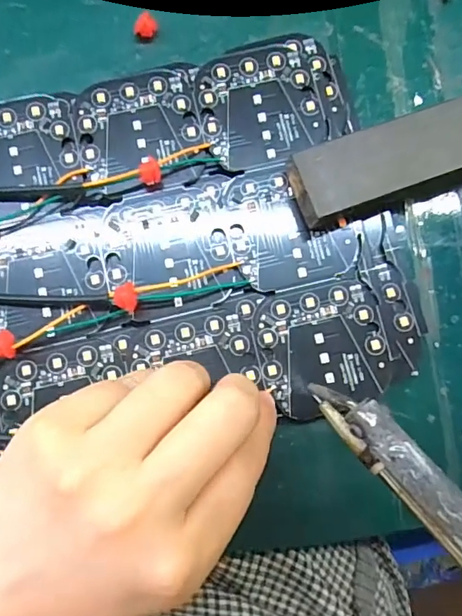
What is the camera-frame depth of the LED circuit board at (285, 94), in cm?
22.5
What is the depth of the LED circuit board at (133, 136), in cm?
21.7
